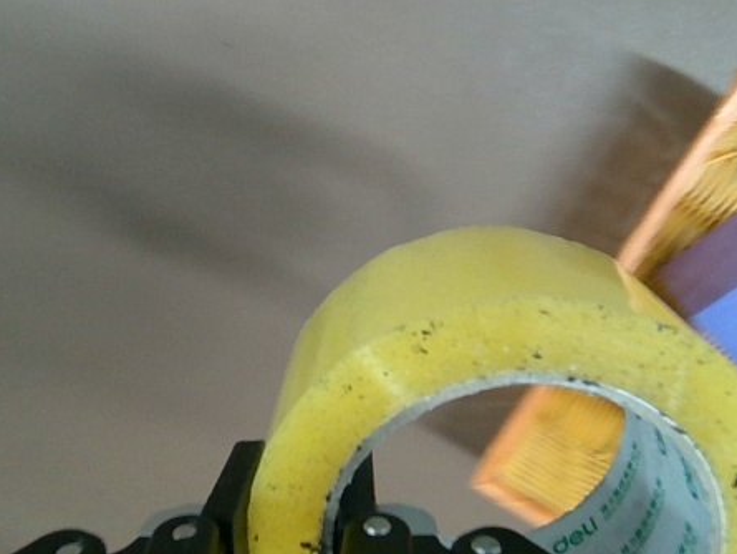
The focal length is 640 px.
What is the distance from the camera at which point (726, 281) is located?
1.190ft

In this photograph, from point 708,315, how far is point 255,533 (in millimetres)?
306

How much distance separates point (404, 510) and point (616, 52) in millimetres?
333

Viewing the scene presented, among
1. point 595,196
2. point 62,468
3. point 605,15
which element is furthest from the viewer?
point 62,468

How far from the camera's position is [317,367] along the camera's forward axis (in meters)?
0.143

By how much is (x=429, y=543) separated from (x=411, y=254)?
2.89 inches

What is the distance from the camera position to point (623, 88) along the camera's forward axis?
0.383m

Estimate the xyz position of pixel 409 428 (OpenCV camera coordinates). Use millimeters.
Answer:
(29, 108, 466)

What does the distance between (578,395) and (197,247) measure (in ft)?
0.907

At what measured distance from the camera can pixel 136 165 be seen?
41.3cm

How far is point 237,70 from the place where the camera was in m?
0.391

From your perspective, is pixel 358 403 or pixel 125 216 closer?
pixel 358 403

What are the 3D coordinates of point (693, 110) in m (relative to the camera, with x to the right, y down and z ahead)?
(0.195, -0.100, 0.385)

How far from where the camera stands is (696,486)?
141mm

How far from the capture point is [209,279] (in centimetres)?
43.7

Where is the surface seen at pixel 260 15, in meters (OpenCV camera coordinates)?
(-0.066, -0.159, 0.379)

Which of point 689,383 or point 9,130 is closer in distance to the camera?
point 689,383

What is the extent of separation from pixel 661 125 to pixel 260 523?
350 mm

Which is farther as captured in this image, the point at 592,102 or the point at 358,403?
the point at 592,102

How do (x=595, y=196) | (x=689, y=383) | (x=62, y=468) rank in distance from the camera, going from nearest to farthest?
(x=689, y=383), (x=595, y=196), (x=62, y=468)

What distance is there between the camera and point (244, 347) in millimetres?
453

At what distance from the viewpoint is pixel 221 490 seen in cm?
13.7

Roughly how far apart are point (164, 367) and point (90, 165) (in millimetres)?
152
